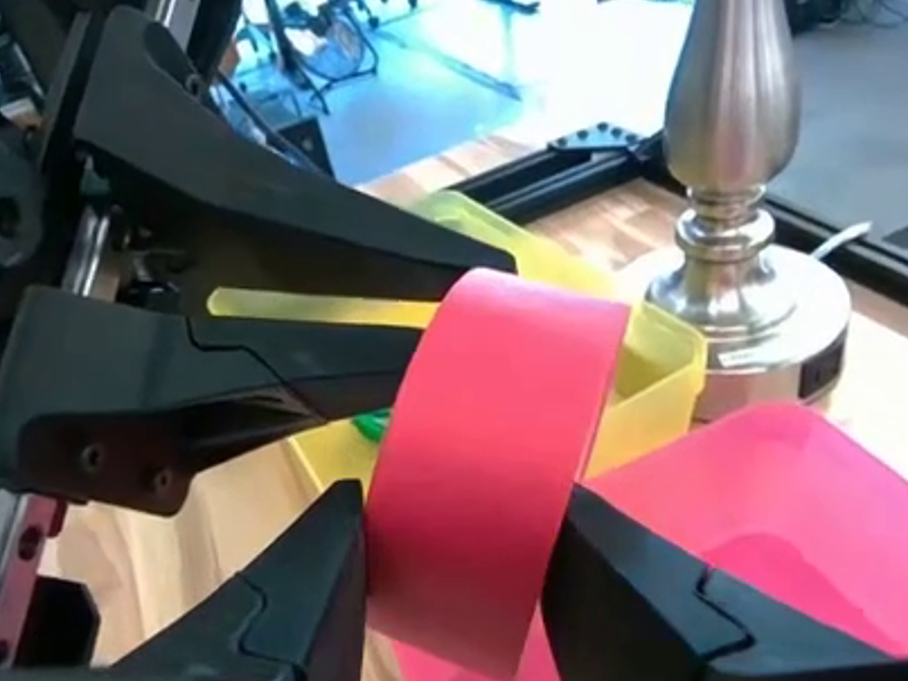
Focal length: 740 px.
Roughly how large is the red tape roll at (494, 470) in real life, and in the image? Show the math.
Physical size ≈ 5.1 cm
Edges: (419, 647), (539, 286)
Size in pixels = √((539 - 419)² + (647 - 286)²) = 380 px
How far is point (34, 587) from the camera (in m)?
0.150
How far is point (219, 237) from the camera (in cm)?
13.0
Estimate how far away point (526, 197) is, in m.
0.572
